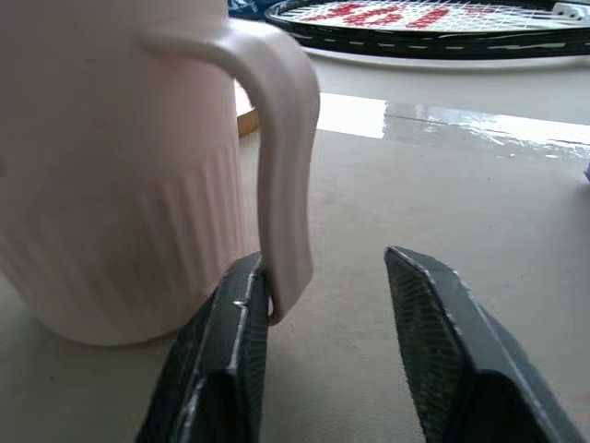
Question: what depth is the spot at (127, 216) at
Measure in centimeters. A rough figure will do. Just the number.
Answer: 8

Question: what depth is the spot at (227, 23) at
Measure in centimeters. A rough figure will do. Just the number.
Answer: 7

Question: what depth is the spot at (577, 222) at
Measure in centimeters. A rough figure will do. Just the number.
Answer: 14

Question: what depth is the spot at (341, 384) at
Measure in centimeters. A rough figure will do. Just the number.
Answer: 10

